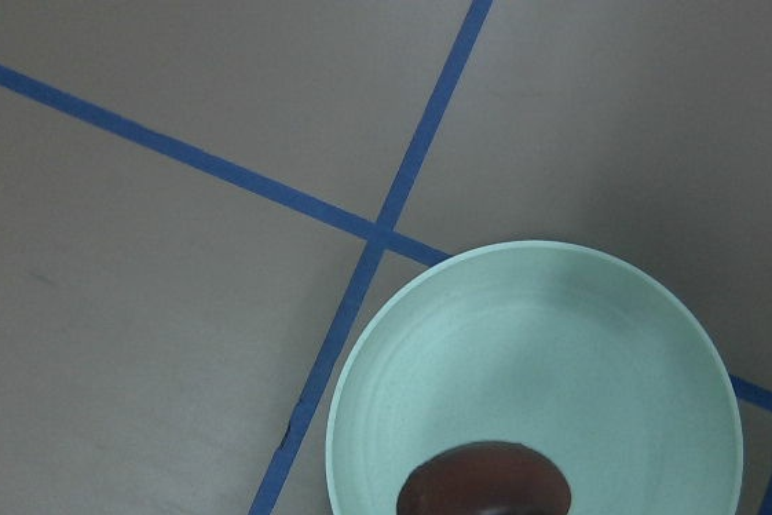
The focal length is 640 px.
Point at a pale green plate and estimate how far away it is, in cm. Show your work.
Pixel: (547, 344)
Edge pixels: (335, 395), (740, 459)
Apparent span = sqrt((740 - 335)**2 + (459 - 395)**2) = 410 px
Actual span ~ 19.6 cm
Depth = focal length * actual span / apparent span = 640 * 19.6 / 410 = 30.6 cm
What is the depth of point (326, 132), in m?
0.33
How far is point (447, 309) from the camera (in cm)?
31.8
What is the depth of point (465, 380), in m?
0.32
